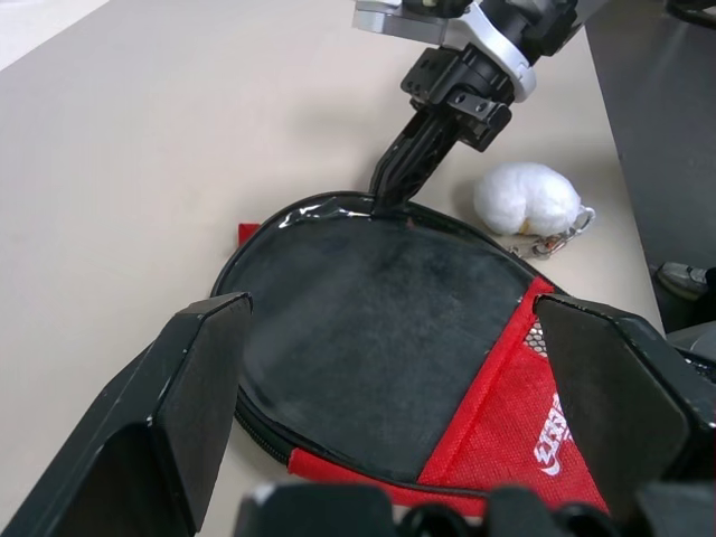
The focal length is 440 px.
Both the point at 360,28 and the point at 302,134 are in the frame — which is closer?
the point at 360,28

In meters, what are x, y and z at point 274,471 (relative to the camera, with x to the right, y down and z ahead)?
(-0.038, 0.091, 0.199)

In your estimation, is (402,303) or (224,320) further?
(402,303)

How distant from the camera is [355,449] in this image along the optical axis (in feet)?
0.662

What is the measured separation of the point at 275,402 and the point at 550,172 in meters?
0.211

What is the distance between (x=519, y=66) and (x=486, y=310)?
13.1 centimetres

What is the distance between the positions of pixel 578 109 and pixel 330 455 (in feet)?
1.098

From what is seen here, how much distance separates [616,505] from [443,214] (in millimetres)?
218

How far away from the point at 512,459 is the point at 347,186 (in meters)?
0.196

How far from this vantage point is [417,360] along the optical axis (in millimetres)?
230

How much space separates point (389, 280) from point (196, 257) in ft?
0.385

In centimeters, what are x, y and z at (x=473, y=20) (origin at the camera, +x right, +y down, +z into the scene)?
(5.8, -12.5, 22.0)

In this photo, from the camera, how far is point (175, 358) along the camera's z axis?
0.219 feet

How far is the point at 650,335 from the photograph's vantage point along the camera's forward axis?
0.072 metres

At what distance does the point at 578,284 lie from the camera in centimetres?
26.0

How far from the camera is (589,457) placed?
0.080 meters

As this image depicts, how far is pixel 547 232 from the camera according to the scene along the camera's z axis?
0.273 meters

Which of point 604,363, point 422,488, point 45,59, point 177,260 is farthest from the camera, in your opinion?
point 45,59

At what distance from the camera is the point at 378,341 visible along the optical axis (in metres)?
0.236

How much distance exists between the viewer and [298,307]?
0.807ft

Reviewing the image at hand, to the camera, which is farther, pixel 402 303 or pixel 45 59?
pixel 45 59

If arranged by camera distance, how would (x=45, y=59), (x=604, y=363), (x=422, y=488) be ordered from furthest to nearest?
(x=45, y=59), (x=422, y=488), (x=604, y=363)

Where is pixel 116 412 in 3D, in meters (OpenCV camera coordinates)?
(-0.033, 0.019, 0.059)
